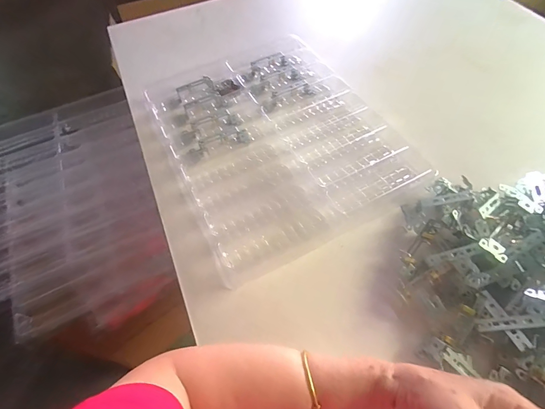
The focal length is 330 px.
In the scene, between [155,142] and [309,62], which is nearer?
[155,142]

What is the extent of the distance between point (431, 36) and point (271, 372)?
2.757 feet

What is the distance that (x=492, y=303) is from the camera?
1.196ft

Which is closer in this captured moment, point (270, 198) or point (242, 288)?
point (242, 288)

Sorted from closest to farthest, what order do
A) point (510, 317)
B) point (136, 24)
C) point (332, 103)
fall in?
point (510, 317), point (332, 103), point (136, 24)

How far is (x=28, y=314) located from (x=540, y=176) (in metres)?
0.854

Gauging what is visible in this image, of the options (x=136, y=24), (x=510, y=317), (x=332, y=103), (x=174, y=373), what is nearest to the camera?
(x=174, y=373)

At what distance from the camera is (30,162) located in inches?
28.87

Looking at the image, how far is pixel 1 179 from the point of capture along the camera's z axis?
2.316ft

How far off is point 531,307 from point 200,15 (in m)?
0.913

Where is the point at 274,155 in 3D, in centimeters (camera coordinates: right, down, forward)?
(0.4, -8.3, 55.2)

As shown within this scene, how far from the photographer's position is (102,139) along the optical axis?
74.9 centimetres

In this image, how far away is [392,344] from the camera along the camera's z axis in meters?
0.374

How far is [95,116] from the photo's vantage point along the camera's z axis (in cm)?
79.3

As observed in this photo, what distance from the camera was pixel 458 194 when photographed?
0.455m

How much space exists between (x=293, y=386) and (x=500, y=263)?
0.902 feet

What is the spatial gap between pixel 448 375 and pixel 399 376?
3.8cm

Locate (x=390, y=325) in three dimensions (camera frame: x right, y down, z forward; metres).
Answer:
(0.139, 0.142, 0.383)

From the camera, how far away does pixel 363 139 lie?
1.797ft

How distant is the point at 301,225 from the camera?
1.548 feet

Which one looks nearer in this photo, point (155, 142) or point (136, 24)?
point (155, 142)

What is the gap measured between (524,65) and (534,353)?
2.026 ft

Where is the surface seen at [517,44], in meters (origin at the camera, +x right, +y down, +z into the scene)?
(0.530, -0.345, 0.706)
